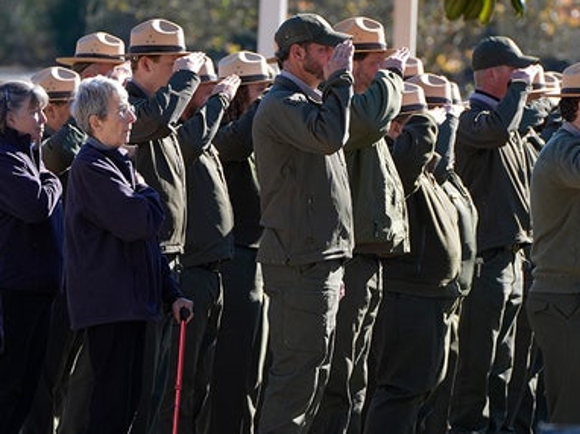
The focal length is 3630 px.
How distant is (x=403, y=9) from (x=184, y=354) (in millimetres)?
18127

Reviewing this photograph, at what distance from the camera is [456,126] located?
17.4 meters

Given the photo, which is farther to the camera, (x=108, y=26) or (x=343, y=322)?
(x=108, y=26)

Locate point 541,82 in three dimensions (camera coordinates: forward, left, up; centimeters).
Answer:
(1963, -136, 73)

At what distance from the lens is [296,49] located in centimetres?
1537

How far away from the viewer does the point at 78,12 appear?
241 ft

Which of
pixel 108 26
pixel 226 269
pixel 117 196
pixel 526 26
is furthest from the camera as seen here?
pixel 108 26

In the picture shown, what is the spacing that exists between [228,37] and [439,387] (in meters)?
37.9

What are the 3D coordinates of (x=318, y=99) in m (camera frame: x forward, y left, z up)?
(15.45, -0.12, 0.50)

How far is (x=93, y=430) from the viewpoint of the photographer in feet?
48.8

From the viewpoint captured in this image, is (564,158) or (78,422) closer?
(564,158)

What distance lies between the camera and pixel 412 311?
55.9 feet

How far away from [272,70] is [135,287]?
357cm

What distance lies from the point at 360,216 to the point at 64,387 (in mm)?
2477

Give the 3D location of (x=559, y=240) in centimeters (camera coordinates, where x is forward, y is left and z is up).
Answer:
(1535, -114, -10)

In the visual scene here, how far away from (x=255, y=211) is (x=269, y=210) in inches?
86.6

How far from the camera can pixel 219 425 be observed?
17470mm

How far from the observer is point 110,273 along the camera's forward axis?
48.6ft

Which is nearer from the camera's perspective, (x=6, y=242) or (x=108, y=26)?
(x=6, y=242)

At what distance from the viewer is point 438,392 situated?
57.3 ft

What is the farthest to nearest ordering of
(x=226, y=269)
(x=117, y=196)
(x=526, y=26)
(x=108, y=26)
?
(x=108, y=26) > (x=526, y=26) > (x=226, y=269) > (x=117, y=196)

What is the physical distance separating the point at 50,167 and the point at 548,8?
3782 cm

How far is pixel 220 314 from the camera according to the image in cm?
1733
